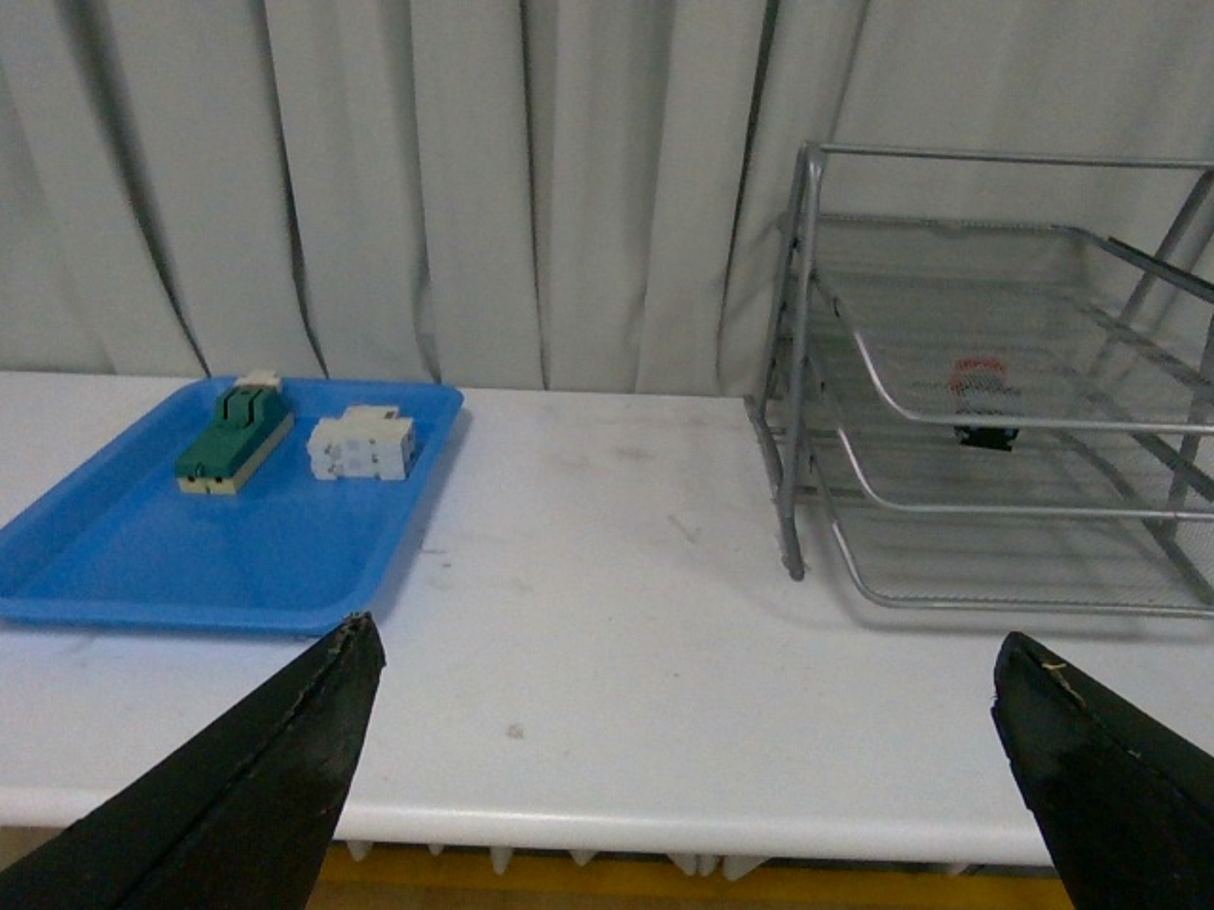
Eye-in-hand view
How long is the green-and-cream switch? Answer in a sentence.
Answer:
Measured end to end, the green-and-cream switch is approximately 11.8 centimetres.
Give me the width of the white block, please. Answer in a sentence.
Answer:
The true width of the white block is 8.3 centimetres.
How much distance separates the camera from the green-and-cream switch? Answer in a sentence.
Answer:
In this image, the depth of the green-and-cream switch is roughly 60.5 centimetres.
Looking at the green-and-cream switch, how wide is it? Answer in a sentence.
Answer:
Edge to edge, the green-and-cream switch spans 5.3 centimetres.
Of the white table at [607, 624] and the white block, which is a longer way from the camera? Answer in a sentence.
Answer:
Depth comparison of the white table and the white block: the farther is the white block.
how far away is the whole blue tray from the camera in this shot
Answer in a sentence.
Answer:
The distance between the lens and the whole blue tray is 57.0 centimetres.
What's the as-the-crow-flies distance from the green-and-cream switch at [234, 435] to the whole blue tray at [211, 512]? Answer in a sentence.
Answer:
The green-and-cream switch and the whole blue tray are 7.0 centimetres apart.
